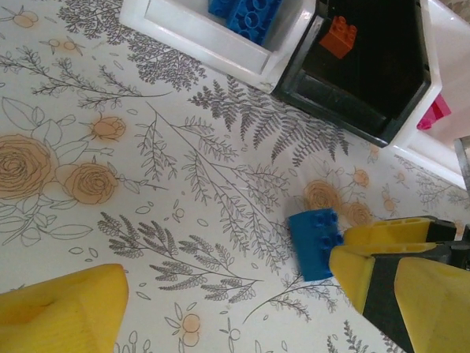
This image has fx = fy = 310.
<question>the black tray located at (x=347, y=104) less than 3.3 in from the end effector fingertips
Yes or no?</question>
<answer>No.</answer>
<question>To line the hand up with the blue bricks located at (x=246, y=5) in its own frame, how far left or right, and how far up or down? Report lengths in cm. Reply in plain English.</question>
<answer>To line the gripper up with the blue bricks located at (x=246, y=5) in its own frame, it should move 1 cm left and 8 cm up.</answer>
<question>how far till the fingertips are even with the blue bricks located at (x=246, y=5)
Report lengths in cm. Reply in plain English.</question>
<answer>Depth-wise, along the approach, the blue bricks located at (x=246, y=5) lies in front of the fingers by 22 cm.</answer>
